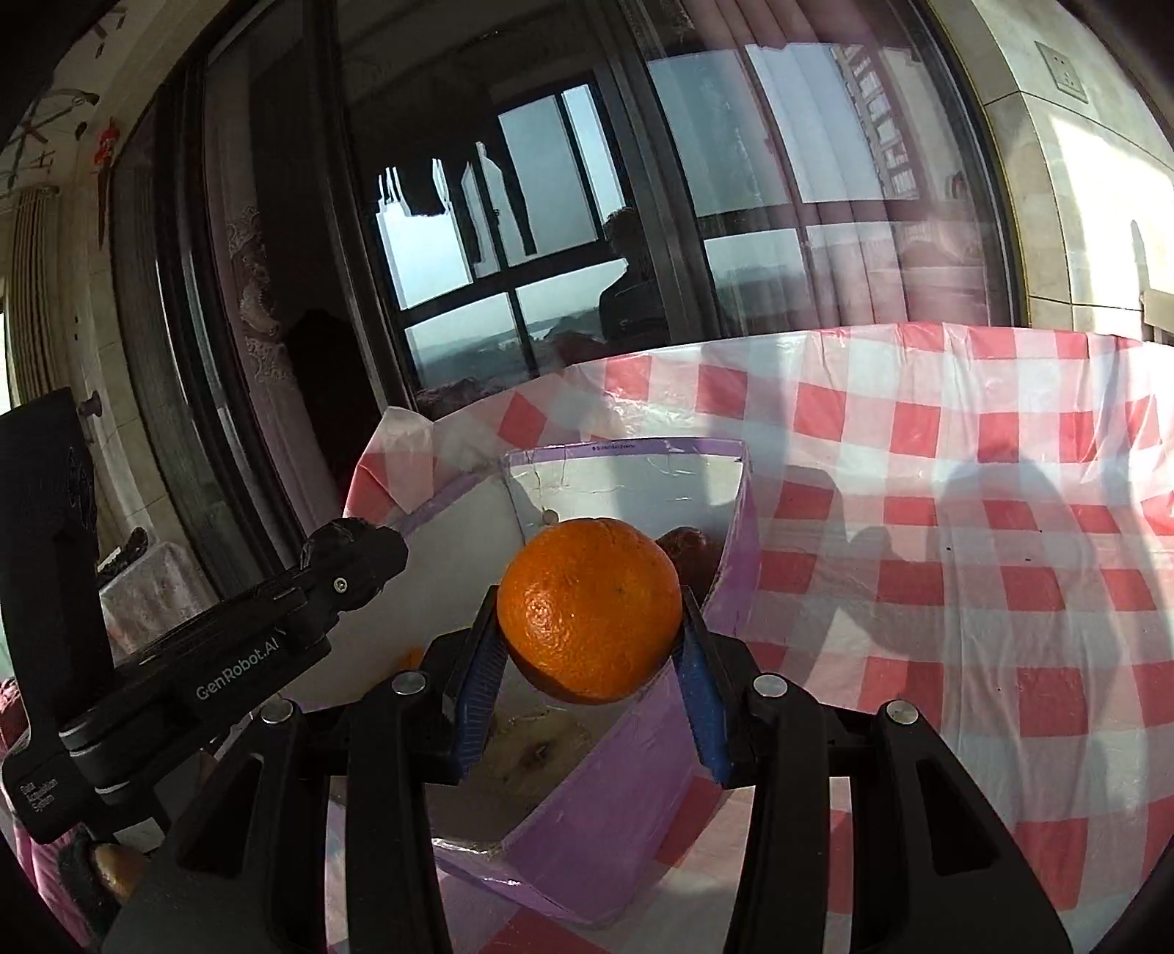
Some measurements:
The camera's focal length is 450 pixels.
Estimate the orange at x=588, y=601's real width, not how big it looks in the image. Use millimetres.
44
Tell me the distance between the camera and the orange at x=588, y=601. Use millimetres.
96
